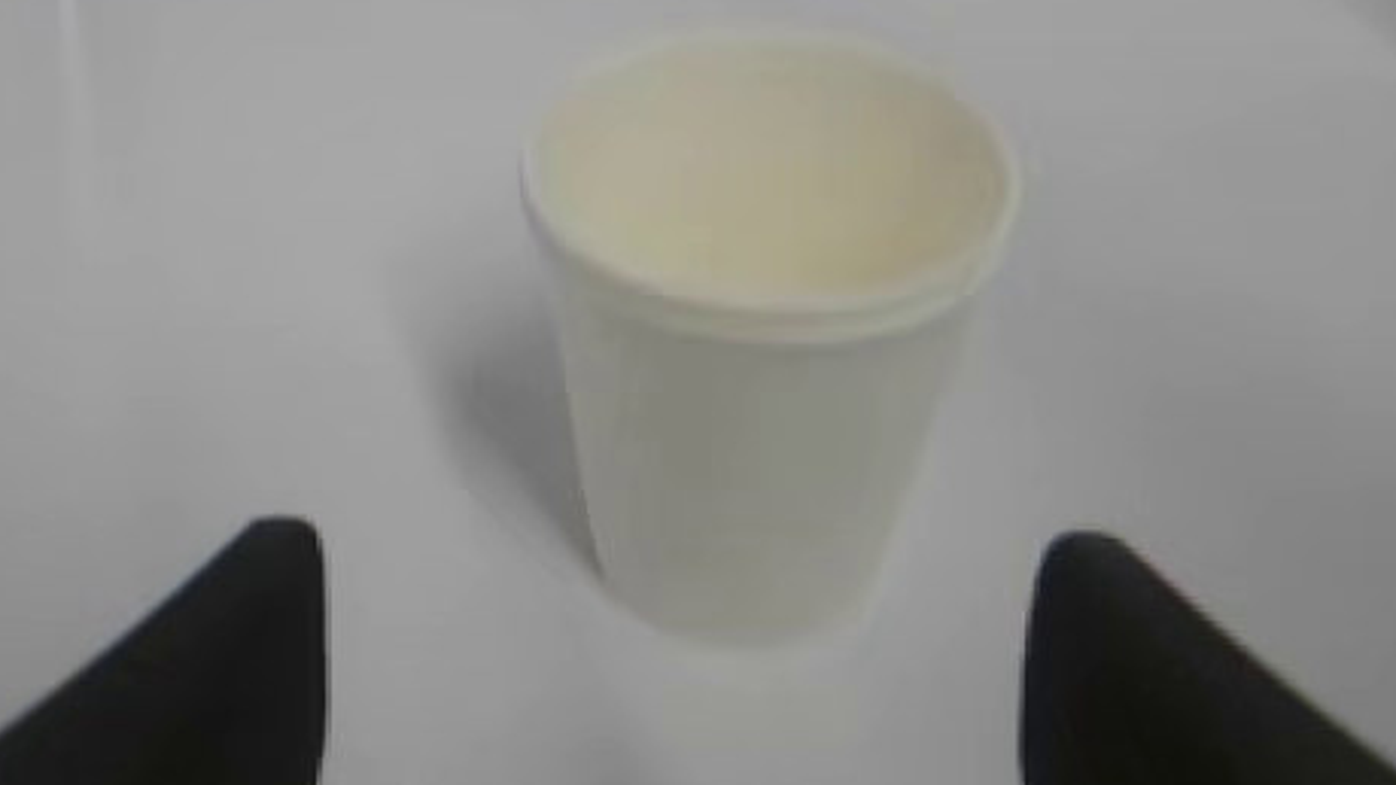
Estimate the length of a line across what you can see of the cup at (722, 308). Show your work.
Actual size ~ 9.7 cm
Endpoints: (611, 592), (829, 37)
Apparent size = sqrt((829 - 611)**2 + (592 - 37)**2) = 596 px
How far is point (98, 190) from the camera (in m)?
0.339
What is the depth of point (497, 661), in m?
0.235
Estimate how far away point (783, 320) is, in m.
0.186
